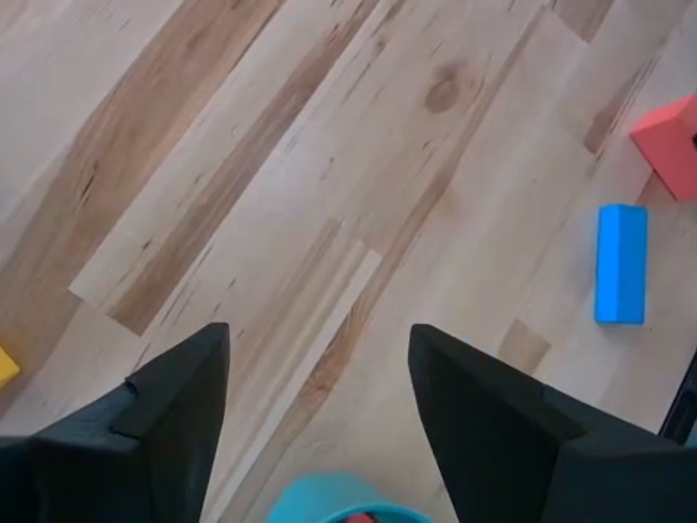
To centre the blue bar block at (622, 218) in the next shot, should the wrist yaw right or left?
Right.
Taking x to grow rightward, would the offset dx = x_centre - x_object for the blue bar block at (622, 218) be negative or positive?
Negative.
